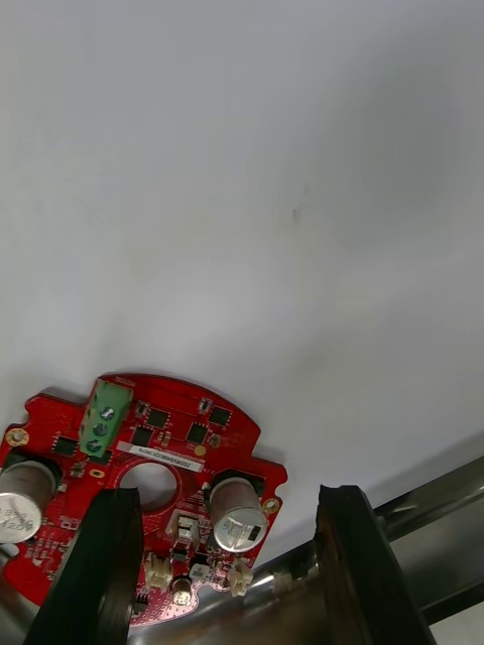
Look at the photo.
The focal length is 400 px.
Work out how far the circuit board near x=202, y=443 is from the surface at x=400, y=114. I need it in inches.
4.3 inches
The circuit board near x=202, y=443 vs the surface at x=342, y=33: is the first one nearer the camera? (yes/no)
no
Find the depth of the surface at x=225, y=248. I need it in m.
0.109 meters
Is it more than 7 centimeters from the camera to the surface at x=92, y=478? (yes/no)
yes
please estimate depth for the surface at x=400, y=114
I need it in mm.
102 millimeters
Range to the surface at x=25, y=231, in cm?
10.2 centimeters
